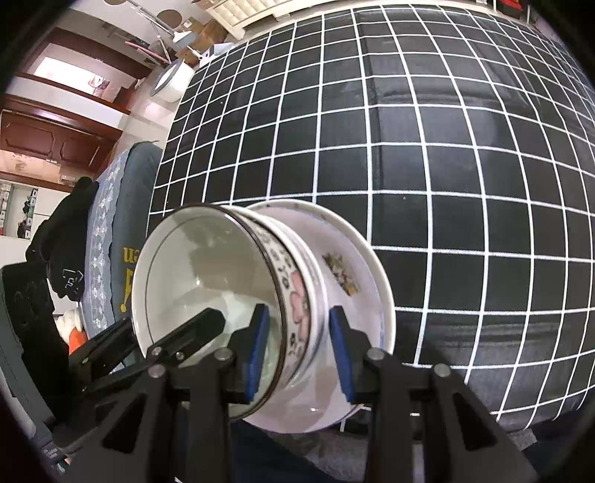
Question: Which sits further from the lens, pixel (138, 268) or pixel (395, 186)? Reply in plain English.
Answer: As for pixel (395, 186) and pixel (138, 268), the farther away is pixel (395, 186).

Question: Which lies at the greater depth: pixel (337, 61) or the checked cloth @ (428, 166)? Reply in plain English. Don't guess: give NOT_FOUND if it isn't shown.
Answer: Between the checked cloth @ (428, 166) and pixel (337, 61), the one that lies farther from the camera is pixel (337, 61).

